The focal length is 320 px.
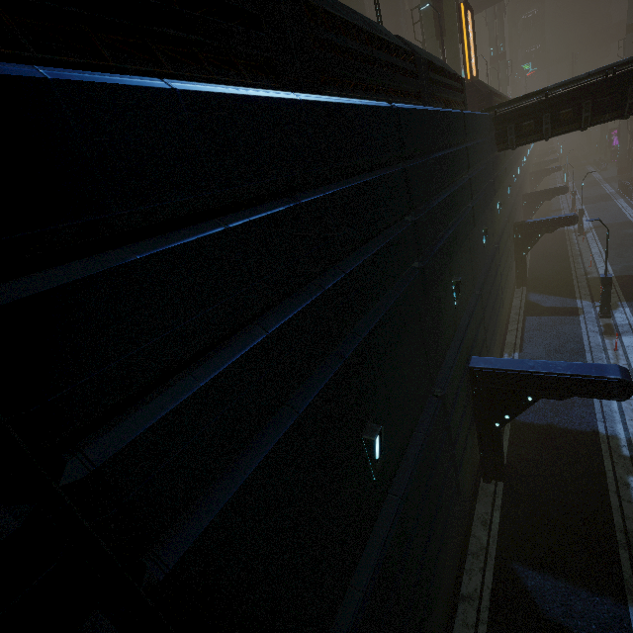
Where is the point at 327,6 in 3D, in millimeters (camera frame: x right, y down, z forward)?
(176, -4810, 4910)

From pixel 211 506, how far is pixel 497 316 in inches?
641

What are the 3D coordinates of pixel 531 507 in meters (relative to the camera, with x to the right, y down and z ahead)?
(6.89, 6.13, 10.13)

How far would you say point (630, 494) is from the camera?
9711mm

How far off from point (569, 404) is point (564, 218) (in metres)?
13.9

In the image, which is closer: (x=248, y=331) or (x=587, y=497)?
(x=248, y=331)

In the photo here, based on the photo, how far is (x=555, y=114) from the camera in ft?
44.7

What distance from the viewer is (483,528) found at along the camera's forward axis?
9984 millimetres

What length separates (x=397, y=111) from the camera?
536 cm

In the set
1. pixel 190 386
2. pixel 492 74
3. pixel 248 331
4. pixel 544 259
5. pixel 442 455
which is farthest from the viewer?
pixel 492 74

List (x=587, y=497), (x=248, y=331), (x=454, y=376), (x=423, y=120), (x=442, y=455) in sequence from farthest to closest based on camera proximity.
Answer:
(x=587, y=497), (x=454, y=376), (x=442, y=455), (x=423, y=120), (x=248, y=331)

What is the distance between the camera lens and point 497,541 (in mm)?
9555

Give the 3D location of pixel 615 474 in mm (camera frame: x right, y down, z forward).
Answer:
(9771, 5152, 10336)

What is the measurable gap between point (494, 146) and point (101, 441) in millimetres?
18614

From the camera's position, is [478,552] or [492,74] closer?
[478,552]

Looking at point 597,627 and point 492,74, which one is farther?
point 492,74

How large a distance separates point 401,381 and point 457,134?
7410mm

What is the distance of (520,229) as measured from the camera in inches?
883

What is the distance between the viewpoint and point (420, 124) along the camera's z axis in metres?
6.30

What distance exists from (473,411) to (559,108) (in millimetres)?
13723

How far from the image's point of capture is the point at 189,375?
2.28 m

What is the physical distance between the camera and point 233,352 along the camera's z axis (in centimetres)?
255

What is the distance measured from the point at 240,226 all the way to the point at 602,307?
22463mm
